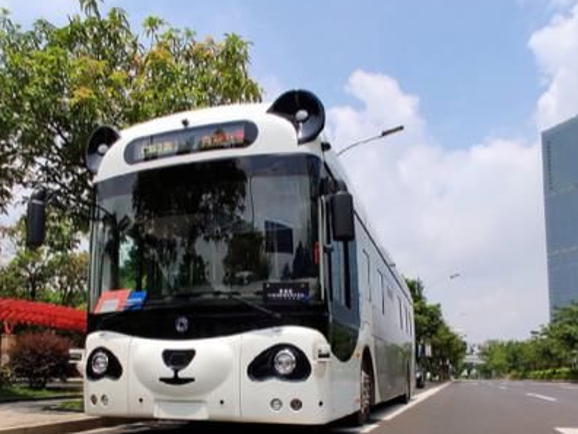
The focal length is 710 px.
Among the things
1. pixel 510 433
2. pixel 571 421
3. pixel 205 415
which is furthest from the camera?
pixel 571 421

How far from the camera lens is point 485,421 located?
1056 cm

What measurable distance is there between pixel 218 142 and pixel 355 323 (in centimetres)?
285

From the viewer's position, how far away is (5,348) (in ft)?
73.7

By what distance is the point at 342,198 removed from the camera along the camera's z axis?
6.92 m

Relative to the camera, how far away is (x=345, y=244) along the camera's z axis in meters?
8.29

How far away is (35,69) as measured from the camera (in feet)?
39.1

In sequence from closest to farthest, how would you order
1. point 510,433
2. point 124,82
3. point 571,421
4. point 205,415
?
point 205,415 < point 510,433 < point 571,421 < point 124,82

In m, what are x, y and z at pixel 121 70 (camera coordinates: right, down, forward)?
(-3.05, -2.66, 12.95)

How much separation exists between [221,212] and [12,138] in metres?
6.74

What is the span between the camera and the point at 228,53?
44.9 ft

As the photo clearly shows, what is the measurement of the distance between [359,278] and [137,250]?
3367mm

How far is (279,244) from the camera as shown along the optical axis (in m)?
7.03

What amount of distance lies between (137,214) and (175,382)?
187 cm

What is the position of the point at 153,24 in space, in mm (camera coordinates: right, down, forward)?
(-2567, -3652, 13526)

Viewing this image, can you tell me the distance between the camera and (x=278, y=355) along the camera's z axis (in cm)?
668

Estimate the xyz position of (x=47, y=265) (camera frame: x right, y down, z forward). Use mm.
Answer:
(-12204, 2432, 35538)

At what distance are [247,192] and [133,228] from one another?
4.30 feet

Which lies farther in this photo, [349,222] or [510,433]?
[510,433]

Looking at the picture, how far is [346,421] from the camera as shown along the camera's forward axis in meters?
9.71

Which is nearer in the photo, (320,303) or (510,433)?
(320,303)

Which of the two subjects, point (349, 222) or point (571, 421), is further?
point (571, 421)

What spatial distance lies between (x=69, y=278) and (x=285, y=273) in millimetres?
31631
